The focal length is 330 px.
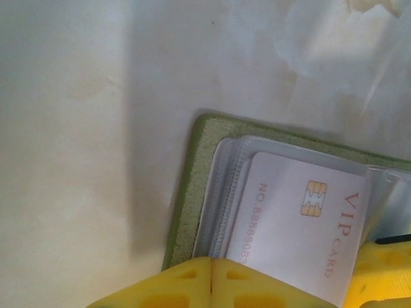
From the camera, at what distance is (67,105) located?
68 mm

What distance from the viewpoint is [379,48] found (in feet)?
0.427

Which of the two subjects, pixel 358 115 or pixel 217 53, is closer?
pixel 217 53

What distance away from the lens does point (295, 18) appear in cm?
10.0

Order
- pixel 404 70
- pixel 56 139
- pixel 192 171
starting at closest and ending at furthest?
pixel 56 139
pixel 192 171
pixel 404 70

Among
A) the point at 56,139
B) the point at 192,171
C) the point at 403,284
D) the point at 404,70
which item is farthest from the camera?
the point at 404,70

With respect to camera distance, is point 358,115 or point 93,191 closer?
point 93,191

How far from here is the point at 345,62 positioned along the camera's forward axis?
120mm

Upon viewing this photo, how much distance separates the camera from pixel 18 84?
6.2 centimetres

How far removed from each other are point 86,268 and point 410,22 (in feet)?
0.511

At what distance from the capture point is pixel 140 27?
73 mm

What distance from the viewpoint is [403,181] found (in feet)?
0.514

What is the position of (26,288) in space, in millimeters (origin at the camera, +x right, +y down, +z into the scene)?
(-40, 30, 72)

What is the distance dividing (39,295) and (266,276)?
53 millimetres

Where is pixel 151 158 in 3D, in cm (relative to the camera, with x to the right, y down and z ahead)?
(-1.3, 0.1, 8.3)

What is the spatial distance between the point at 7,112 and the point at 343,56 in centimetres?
10.7

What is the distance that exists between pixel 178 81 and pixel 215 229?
42 millimetres

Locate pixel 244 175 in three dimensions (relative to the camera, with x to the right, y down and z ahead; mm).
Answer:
(11, 6, 94)

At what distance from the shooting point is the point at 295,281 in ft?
0.356

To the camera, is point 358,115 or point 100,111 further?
point 358,115

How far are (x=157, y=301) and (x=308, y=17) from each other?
92mm

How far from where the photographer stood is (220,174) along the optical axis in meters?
0.093

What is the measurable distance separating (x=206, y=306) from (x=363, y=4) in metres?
0.114
